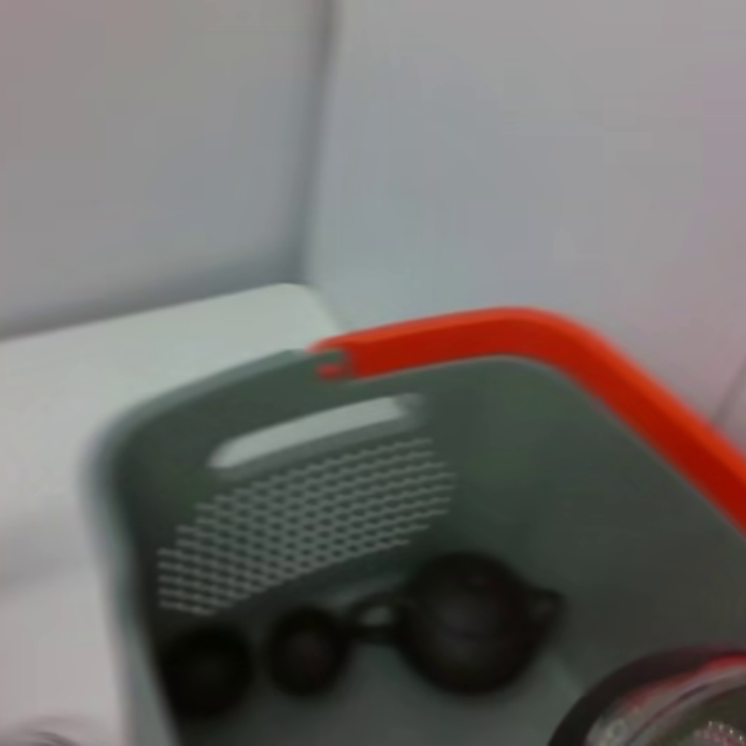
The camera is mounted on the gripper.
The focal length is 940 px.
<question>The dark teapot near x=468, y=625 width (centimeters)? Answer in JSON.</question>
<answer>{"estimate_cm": 7.8}</answer>
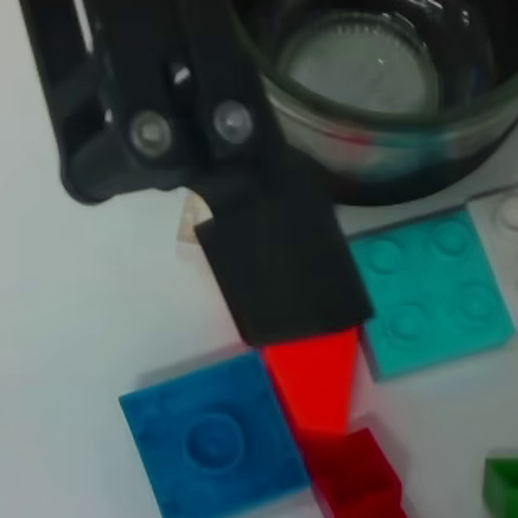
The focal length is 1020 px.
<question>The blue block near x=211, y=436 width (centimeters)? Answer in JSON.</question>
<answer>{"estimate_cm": 3.1}</answer>
